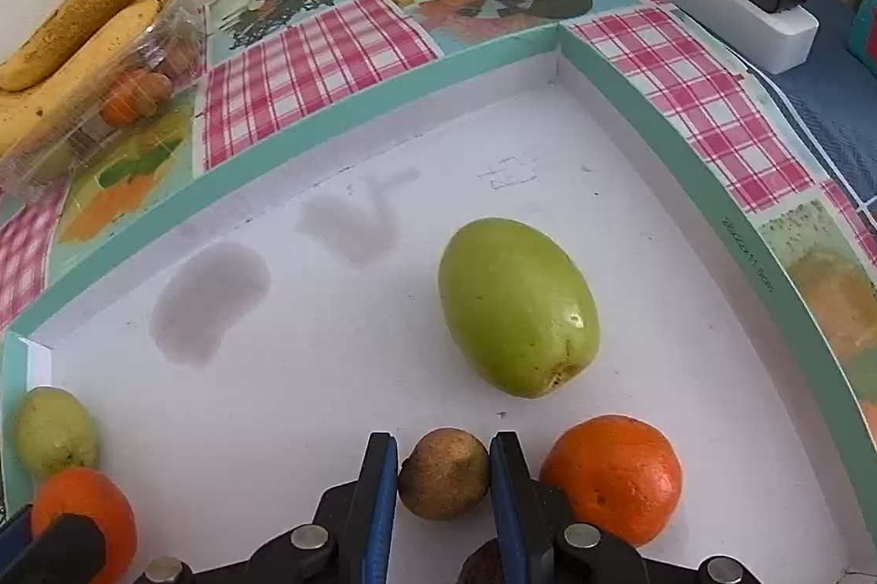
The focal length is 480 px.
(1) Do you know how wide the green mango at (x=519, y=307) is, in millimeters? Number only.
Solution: 36
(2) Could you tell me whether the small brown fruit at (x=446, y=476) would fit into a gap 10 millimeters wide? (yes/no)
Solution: No.
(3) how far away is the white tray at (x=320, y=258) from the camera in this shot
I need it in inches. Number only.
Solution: 7
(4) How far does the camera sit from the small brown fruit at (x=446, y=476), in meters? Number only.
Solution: 0.11
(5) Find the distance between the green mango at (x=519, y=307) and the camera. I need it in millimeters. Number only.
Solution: 112
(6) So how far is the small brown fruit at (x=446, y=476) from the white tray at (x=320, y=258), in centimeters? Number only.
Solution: 10
